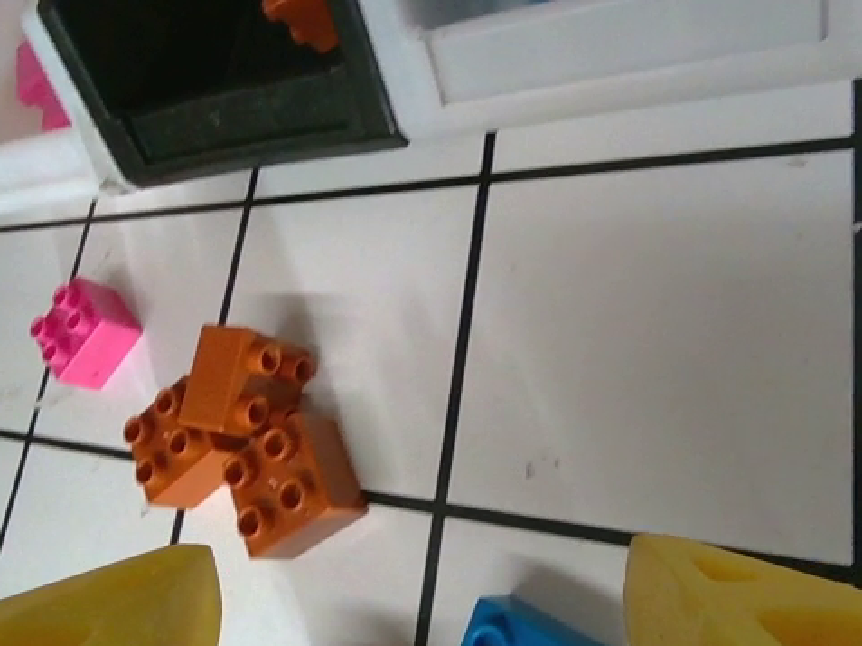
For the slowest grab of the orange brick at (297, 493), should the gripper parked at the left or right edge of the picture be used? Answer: Right
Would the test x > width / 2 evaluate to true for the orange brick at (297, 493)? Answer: No
